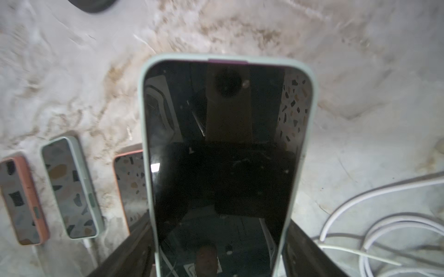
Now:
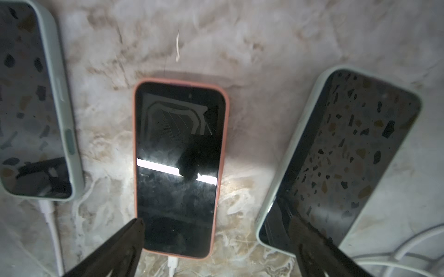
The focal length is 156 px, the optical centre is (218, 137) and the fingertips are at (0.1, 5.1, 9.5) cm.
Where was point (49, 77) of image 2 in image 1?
[77, 168]
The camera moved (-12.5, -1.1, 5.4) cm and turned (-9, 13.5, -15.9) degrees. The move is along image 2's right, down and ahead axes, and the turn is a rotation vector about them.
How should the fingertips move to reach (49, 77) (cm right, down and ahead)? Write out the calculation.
In image 1: (77, 168)
Lens distortion: small
Without the rotation = (77, 168) rotated by (9, -13.5, 15.9) degrees = (-11, 91)
Shift in x = -11 - 49 = -60 px
Pixels from centre = -11 - 218 = -229 px
Depth = (focal length × move right - pixels from centre × move ahead) / shift = (156 × (-12.5) - (-229) × 5.4) / (-60) = (-1950 - (-1236.6)) / (-60) = -713.4 / (-60) = 11.9 cm
Right of the camera ≈ -13.0 cm
Down from the camera ≈ -4.2 cm
From the fingertips = (right, down, depth) - fingertips = (-13.0, -4.2, 11.9) - (0.1, 5.1, 9.5) = (-13.1, -9.3, 2.4) cm
Is that point where the fingertips would close? no
